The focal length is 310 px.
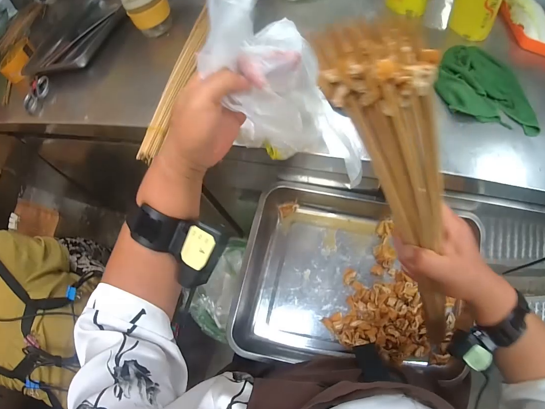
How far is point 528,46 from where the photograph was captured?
0.397 m

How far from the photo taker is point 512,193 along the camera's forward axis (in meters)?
0.364

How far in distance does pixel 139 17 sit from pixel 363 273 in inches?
24.35

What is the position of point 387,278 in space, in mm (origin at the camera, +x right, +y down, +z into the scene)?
(186, 122, 468)

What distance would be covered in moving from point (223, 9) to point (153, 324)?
0.931 feet

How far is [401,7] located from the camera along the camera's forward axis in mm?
463

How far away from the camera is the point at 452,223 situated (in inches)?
10.10

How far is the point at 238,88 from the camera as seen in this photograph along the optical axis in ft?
0.818

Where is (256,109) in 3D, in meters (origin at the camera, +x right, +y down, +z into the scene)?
(-0.015, -0.085, 0.267)

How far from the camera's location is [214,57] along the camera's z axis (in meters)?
0.229

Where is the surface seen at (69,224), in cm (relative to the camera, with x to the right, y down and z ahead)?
(-102.9, 11.7, 131.0)

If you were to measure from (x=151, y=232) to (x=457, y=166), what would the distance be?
1.238 ft

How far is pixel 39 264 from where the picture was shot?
1.732 feet

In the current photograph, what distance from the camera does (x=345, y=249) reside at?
0.504 metres

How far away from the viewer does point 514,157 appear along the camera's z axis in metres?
0.346

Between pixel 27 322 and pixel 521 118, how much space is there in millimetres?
938

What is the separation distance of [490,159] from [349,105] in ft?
0.980
